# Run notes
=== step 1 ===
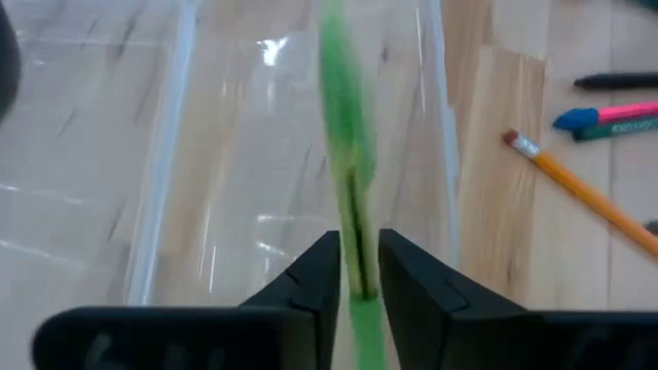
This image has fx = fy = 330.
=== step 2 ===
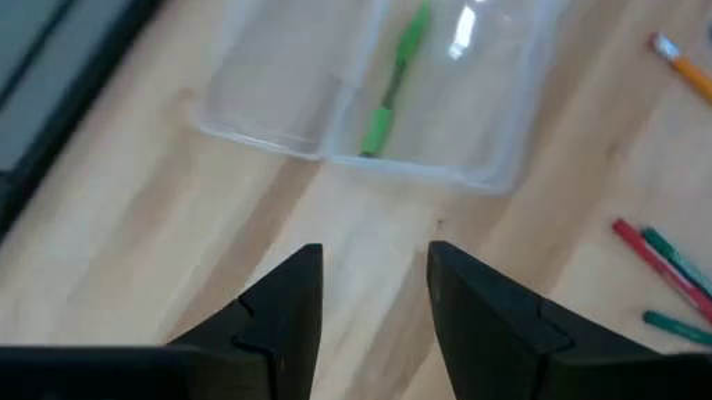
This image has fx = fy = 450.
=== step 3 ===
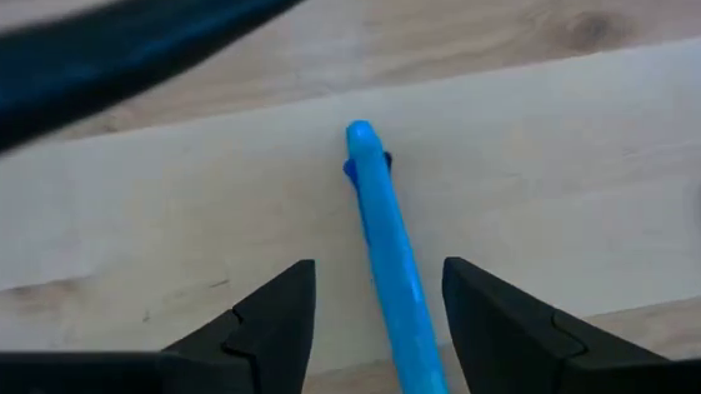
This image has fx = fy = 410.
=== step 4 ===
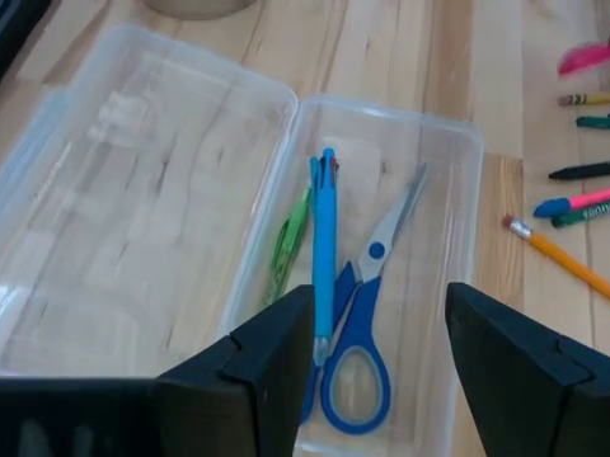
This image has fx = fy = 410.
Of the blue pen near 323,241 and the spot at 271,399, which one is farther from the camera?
The blue pen near 323,241.
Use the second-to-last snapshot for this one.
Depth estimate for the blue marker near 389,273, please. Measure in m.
0.12 m.
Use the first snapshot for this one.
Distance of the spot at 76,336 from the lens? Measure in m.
0.03 m.
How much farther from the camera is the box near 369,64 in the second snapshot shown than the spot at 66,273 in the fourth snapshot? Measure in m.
0.07 m.
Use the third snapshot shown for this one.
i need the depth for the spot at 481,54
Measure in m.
0.13 m.
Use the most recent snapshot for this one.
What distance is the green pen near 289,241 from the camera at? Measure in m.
0.27 m.
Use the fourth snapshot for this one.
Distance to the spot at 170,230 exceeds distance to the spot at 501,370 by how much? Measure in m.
0.21 m.
